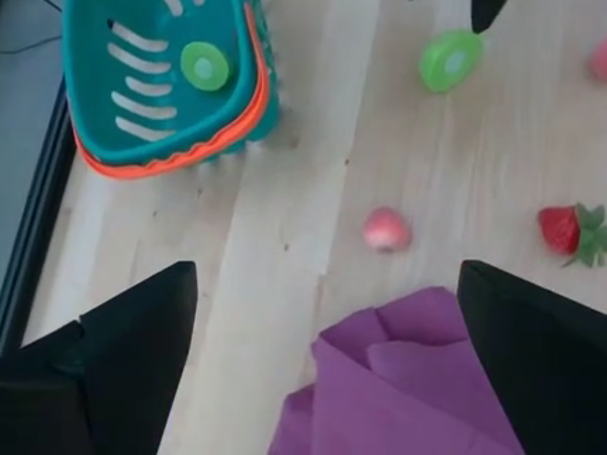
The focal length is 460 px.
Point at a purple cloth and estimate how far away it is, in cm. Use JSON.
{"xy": [402, 399], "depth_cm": 25.1}
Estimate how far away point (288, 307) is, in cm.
36.0
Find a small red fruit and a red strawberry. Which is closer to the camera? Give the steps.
Small red fruit: pixel (386, 230), depth ≈ 32.2 cm
Red strawberry: pixel (576, 234), depth ≈ 27.3 cm
Comparison: 27.3 < 32.2
Closer to the camera: red strawberry
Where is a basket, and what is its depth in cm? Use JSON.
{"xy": [169, 72], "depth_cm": 45.1}
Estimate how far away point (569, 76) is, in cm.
31.7
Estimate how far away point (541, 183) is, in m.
0.310
